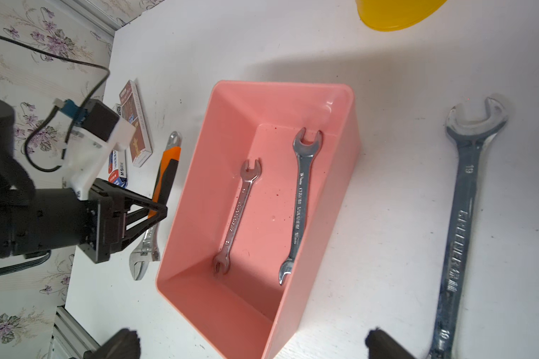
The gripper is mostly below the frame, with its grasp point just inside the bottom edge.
> Starting from the current fingertip position, how should the arm move in the gripper frame to reach the open-ended spanner near 472,136 in m? Answer in a sentence.
Your fingertips get to the open-ended spanner near 472,136 if you move the hand 0.184 metres to the right, 0.049 metres up and 0.137 metres forward.
> The small thin wrench near 249,174: nearer than 0.44 metres to the end effector's fingertips?
yep
> What forward distance along the gripper's pointing direction separates the fingertips from the salmon-pink storage box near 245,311 in m? Answer in a sentence.
Projected onto the approach axis, the distance from the fingertips to the salmon-pink storage box comes to 0.141 metres.
